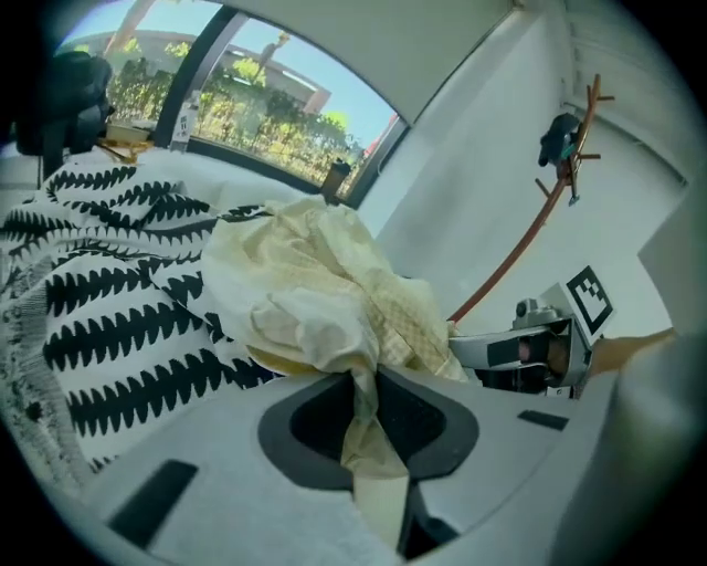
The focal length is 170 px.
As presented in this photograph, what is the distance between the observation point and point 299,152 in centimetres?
60.0

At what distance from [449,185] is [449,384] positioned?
0.89 m

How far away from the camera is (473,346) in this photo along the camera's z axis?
0.12 metres

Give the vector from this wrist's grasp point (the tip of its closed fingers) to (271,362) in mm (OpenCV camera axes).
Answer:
(-64, -1, -14)

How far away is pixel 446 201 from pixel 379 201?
0.36m

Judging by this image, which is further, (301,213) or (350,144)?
(350,144)

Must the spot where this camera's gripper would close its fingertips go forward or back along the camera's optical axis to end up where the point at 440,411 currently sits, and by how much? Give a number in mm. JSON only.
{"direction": "back", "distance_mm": 60}

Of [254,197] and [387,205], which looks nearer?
[254,197]

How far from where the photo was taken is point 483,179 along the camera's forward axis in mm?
732

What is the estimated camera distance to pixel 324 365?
8.9cm

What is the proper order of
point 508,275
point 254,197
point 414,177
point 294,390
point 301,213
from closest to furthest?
point 294,390, point 301,213, point 254,197, point 414,177, point 508,275

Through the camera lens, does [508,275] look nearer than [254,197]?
No

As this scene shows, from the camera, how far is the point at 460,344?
0.412ft

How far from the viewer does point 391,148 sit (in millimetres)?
673

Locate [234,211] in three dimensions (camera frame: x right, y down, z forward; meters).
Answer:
(-0.223, -0.129, 0.250)

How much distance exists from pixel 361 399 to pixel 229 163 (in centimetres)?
82.0

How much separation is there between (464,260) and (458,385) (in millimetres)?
1336

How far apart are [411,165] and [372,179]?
215 millimetres

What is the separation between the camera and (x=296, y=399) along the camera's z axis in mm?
61

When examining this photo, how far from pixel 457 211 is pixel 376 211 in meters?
0.51

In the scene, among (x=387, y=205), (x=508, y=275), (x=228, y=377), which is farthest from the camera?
(x=508, y=275)

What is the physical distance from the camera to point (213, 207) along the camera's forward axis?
24.1 cm

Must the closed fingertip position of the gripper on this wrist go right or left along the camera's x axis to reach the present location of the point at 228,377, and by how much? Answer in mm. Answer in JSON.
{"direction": "left", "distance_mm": 142}

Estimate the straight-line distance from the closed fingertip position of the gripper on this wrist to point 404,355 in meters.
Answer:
0.03

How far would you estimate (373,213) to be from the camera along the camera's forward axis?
739 millimetres

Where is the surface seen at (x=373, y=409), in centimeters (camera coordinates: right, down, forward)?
(1.0, 8.1, 9.1)

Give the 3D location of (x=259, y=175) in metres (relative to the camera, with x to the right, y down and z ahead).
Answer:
(-0.398, -0.435, 0.550)
